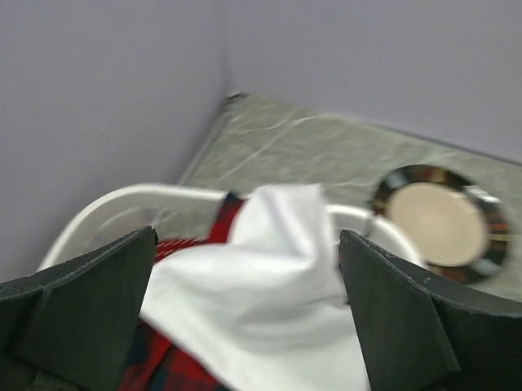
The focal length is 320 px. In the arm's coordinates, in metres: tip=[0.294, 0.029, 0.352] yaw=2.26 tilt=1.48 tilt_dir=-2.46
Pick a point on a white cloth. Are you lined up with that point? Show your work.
White cloth: pixel (253, 303)
Spot straight below the gripper: (250, 312)
Error right in the image ~ 0.002 m
Error up in the image ~ 0.005 m
Image right, in the arm's axes = (cos(yaw), sin(yaw)) = (cos(2.26), sin(2.26)) = (-0.636, 0.772)
Image up, in the arm's axes = (-sin(yaw), cos(yaw)) = (-0.772, -0.636)
Move = error right * image right + error up * image up = 0.002 * (-0.636, 0.772) + 0.005 * (-0.772, -0.636) = (-0.005, -0.002) m
New position = tip + move = (0.294, 0.029) + (-0.005, -0.002) = (0.289, 0.027) m
Length of the move = sqrt((-0.005)**2 + (-0.002)**2) = 0.005 m
Lined up (within 0.02 m)? 0.005 < 0.02, so yes
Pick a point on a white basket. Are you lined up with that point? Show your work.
White basket: pixel (103, 217)
Spot straight below the gripper: (250, 312)
Error right in the image ~ -0.182 m
Error up in the image ~ 0.124 m
Image right, in the arm's axes = (cos(yaw), sin(yaw)) = (cos(2.26), sin(2.26)) = (-0.636, 0.772)
Image up, in the arm's axes = (-sin(yaw), cos(yaw)) = (-0.772, -0.636)
Move = error right * image right + error up * image up = -0.182 * (-0.636, 0.772) + 0.124 * (-0.772, -0.636) = (0.020, -0.219) m
New position = tip + move = (0.294, 0.029) + (0.020, -0.219) = (0.314, -0.190) m
Length of the move = sqrt(0.020**2 + (-0.219)**2) = 0.220 m
Lined up (within 0.02 m)? 0.220 >= 0.02, so no
